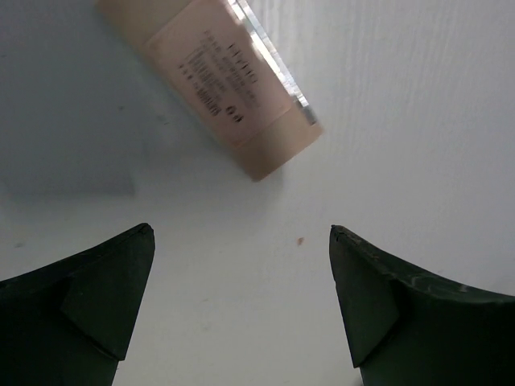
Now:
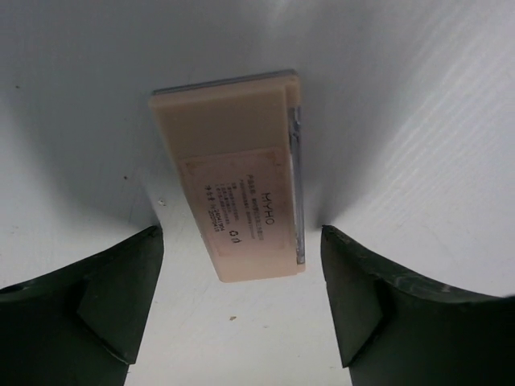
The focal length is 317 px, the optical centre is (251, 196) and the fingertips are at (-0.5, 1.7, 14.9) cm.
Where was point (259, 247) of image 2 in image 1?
[262, 117]
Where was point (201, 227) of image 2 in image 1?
[200, 117]
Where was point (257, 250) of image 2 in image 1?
[263, 122]
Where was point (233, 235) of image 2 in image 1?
[231, 112]
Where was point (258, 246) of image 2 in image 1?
[261, 116]
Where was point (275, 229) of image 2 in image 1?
[263, 86]
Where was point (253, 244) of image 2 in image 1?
[255, 116]
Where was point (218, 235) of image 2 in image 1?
[219, 119]
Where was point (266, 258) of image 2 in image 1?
[277, 128]
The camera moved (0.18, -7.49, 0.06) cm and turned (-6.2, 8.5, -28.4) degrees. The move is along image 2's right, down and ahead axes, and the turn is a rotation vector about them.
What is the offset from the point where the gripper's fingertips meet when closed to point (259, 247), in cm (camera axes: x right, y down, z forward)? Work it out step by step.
Same point in image 1: (262, 117)
Lens distortion: small
Without the rotation = (262, 117) rotated by (6.2, -8.5, 28.4) degrees = (262, 85)
Disparity in y = 85 - 247 = -162 px
Pixels from centre = 85 - 196 = -111 px
Depth = (focal length * move down - pixels from centre * move ahead) / disparity = (317 * (-7.49) - (-111) * 0.06) / (-162) = (-2374.33 - (-6.66)) / (-162) = -2367.67 / (-162) = 14.6 cm
Right of the camera = (x - centre x) * depth / focal length = (259 - 251) * 14.6 / 317 = 0.4 cm
Down from the camera = (y - centre y) * depth / focal length = (247 - 196) * 14.6 / 317 = 2.3 cm
From the fingertips = (right, down, depth) - fingertips = (0.4, 2.3, 14.6) - (-0.5, 1.7, 14.9) = (0.9, 0.6, -0.3) cm
Between the fingers? yes
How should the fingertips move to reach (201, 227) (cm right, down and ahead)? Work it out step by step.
Same point in image 1: (200, 117)
Lens distortion: small
Without the rotation = (200, 117) rotated by (6.2, -8.5, 28.4) degrees = (205, 50)
Disparity in y = 50 - 227 = -177 px
Pixels from centre = 50 - 196 = -146 px
Depth = (focal length * move down - pixels from centre * move ahead) / disparity = (317 * (-7.49) - (-146) * 0.06) / (-177) = (-2374.33 - (-8.76)) / (-177) = -2365.57 / (-177) = 13.4 cm
Right of the camera = (x - centre x) * depth / focal length = (201 - 251) * 13.4 / 317 = -2.1 cm
Down from the camera = (y - centre y) * depth / focal length = (227 - 196) * 13.4 / 317 = 1.3 cm
From the fingertips = (right, down, depth) - fingertips = (-2.1, 1.3, 13.4) - (-0.5, 1.7, 14.9) = (-1.6, -0.4, -1.5) cm
Between the fingers? maybe
